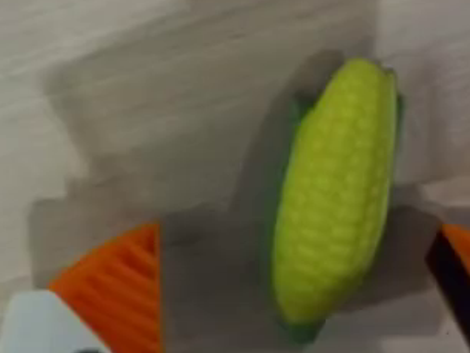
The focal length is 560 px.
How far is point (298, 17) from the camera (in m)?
0.178
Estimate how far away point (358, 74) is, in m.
0.154
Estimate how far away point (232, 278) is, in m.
0.209
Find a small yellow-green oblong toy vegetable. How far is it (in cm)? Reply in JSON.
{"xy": [330, 212], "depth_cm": 16.0}
